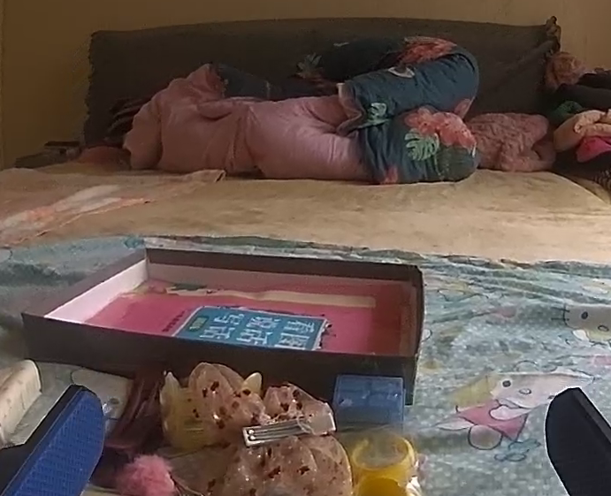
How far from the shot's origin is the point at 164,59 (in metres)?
2.326

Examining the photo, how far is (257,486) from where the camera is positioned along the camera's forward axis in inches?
9.51

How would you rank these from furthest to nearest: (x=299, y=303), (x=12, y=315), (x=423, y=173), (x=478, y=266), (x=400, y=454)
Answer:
1. (x=423, y=173)
2. (x=478, y=266)
3. (x=299, y=303)
4. (x=12, y=315)
5. (x=400, y=454)

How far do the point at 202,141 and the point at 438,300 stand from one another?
3.967ft

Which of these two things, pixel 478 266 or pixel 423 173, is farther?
pixel 423 173

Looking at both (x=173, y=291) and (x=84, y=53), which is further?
(x=84, y=53)

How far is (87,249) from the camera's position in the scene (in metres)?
0.691

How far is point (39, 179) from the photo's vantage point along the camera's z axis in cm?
152.0

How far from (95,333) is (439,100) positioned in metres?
1.366

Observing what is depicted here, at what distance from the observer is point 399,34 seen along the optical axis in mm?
2229

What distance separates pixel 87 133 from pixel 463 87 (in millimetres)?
1755

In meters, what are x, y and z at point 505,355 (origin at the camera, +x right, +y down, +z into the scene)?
(0.158, 0.086, 0.405)

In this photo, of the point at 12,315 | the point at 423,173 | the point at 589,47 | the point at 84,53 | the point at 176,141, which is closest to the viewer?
the point at 12,315

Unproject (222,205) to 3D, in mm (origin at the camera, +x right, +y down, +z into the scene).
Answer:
(-165, -84, 1067)

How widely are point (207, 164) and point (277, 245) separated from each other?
36.06 inches

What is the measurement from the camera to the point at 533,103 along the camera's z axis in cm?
201.8

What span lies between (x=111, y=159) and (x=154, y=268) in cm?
156.3

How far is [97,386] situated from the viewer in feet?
1.143

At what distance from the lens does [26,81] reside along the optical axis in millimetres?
2688

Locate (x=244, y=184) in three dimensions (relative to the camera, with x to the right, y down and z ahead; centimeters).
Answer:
(-16.2, -16.8, 143.0)

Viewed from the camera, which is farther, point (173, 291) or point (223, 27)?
point (223, 27)

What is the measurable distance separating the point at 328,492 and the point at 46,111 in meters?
2.984

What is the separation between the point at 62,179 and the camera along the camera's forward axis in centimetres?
155.4
